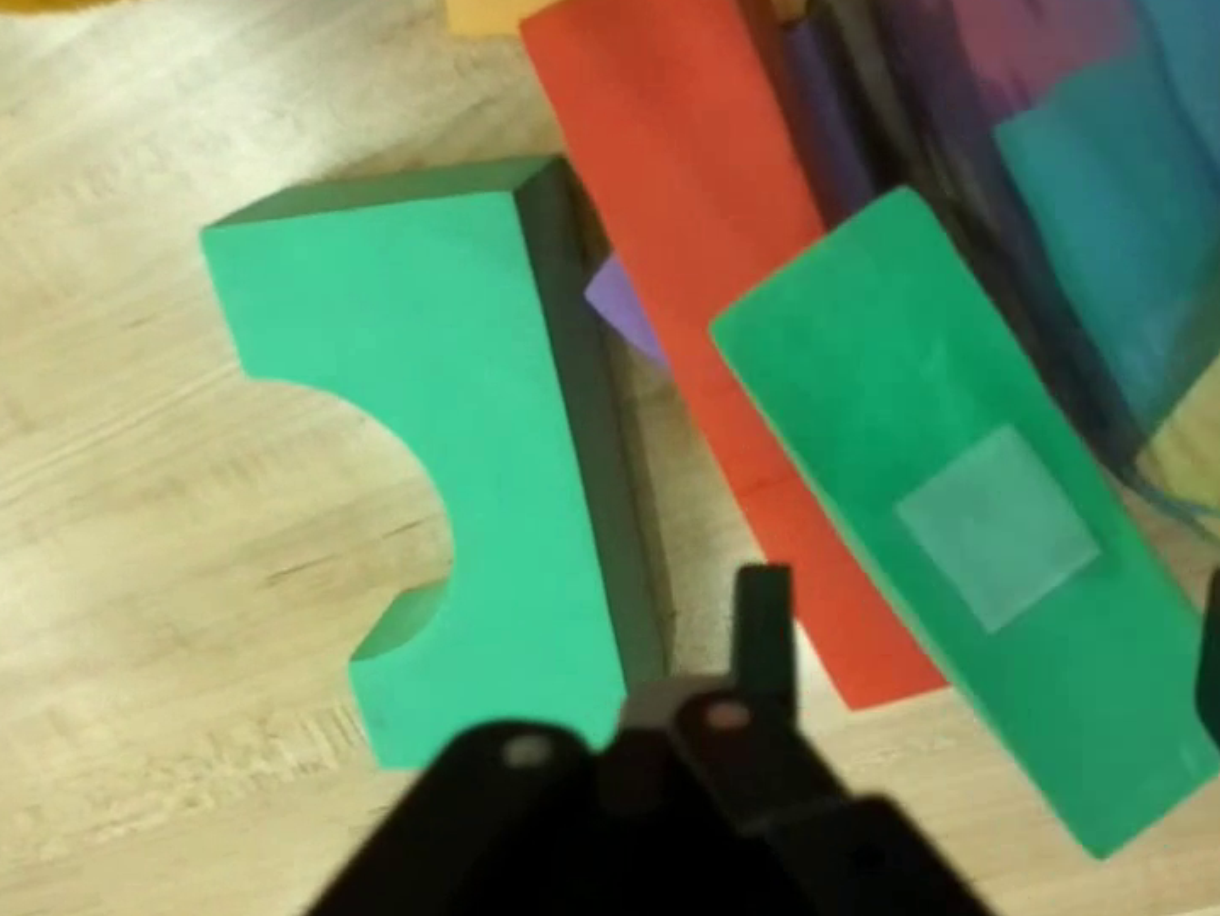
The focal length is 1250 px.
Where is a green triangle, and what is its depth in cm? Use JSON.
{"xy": [887, 352], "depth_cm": 17.7}
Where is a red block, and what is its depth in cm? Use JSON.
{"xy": [700, 214], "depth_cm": 21.9}
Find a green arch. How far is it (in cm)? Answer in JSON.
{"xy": [480, 452], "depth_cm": 29.4}
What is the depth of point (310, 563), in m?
0.359
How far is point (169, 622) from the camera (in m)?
0.375
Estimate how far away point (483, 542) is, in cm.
30.4
